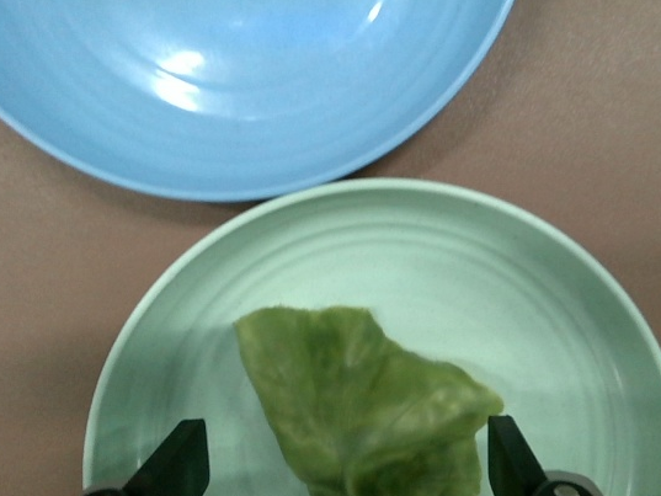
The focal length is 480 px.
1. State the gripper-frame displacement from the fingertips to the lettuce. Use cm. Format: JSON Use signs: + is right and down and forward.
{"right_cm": 0.8, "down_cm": -0.5, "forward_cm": -0.8}
